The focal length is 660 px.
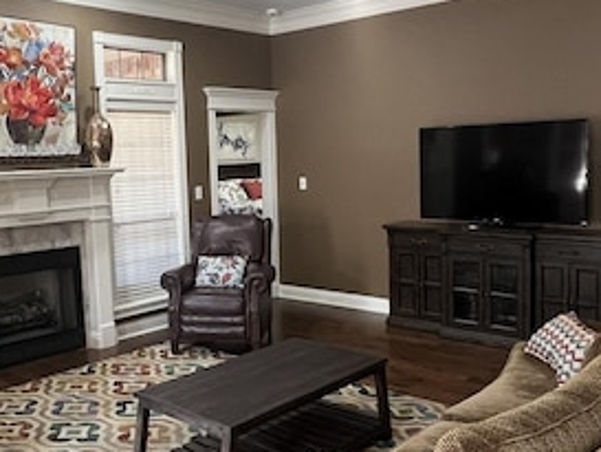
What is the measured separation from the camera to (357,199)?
668cm

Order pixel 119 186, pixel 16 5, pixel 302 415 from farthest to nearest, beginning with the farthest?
pixel 119 186 > pixel 16 5 > pixel 302 415

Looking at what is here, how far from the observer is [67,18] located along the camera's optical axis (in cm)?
522

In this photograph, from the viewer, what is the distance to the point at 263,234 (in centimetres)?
551

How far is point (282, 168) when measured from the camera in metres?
7.20

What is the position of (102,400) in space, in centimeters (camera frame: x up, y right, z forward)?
(-111, -128, 416)

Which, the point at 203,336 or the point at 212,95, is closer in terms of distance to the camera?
the point at 203,336

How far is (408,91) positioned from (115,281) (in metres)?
3.20

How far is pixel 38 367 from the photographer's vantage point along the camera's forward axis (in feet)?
15.8

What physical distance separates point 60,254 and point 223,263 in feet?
4.40

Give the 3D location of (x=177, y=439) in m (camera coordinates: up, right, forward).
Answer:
(-1.16, -0.68, 3.57)

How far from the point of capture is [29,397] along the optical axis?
4.18 meters

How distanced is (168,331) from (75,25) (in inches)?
106

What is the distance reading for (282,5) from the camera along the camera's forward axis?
651cm

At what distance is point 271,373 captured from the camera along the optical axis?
132 inches

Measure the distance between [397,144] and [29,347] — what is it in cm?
371

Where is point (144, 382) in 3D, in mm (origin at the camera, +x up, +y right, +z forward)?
(-1074, -1093, 4501)

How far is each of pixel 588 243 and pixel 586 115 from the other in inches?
41.0

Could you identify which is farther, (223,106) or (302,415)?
(223,106)

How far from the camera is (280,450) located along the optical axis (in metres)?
3.23

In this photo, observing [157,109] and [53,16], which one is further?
[157,109]

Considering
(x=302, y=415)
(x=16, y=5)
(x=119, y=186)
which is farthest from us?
(x=119, y=186)

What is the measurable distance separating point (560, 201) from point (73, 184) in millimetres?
3793
